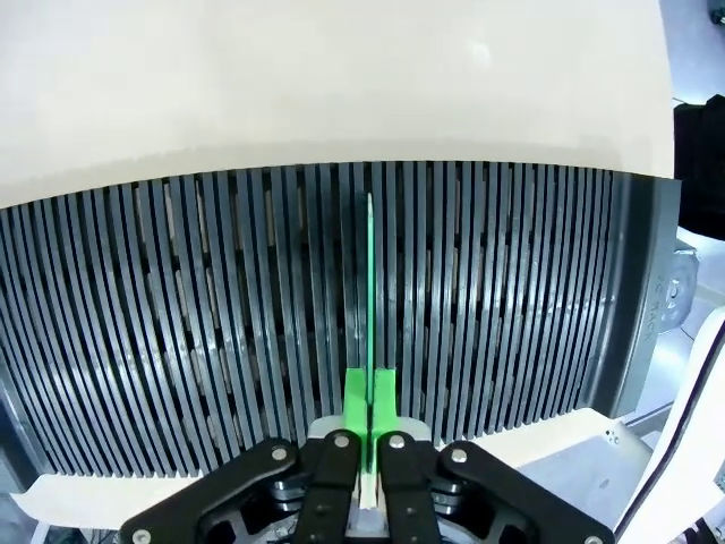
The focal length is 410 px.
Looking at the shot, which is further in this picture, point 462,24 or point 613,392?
point 613,392

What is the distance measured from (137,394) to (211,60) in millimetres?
187

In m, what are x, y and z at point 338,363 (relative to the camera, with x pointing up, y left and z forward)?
(-0.044, 0.013, 0.217)

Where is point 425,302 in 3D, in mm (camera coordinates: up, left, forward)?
(-10, -34, 216)

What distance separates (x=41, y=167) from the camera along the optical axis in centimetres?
16.8

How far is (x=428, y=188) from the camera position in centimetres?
20.1

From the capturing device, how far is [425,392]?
237 mm

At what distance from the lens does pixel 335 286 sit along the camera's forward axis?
0.204m

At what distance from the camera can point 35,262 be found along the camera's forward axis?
164 millimetres

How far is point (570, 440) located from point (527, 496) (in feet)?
0.990

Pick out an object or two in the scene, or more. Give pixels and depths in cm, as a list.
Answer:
- long black rack (170, 340): 19.4 cm

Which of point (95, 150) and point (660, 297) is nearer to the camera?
point (95, 150)

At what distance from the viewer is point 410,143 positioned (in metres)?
0.211

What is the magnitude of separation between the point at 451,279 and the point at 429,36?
5.36 inches

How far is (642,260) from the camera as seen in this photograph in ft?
0.731

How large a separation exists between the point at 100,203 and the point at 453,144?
19.0 centimetres

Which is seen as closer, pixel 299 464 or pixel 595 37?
pixel 299 464

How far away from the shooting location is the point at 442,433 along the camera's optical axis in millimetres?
253
